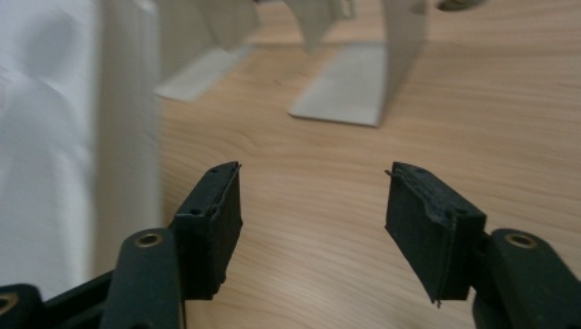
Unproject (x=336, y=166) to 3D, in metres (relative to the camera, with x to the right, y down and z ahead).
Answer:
(0.032, 0.002, 0.207)

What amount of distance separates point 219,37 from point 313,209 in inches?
9.84

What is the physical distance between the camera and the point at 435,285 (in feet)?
0.242

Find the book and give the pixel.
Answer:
(60, 137)

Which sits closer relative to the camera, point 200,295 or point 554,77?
point 200,295

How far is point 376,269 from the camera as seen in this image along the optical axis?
0.151 meters

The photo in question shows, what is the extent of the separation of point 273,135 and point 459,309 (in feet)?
0.579

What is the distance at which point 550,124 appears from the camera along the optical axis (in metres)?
0.178

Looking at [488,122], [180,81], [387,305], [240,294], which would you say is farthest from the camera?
[180,81]

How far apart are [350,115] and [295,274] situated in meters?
0.132

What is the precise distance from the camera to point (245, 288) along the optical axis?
166 mm

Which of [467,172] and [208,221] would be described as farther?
[467,172]

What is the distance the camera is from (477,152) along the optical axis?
18.0cm

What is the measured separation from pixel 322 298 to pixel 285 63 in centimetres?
26.6

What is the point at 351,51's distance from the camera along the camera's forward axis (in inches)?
12.21

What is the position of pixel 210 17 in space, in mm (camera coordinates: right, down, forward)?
(-87, -161, 325)

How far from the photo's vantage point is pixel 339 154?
8.46 inches

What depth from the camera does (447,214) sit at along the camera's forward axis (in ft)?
0.228
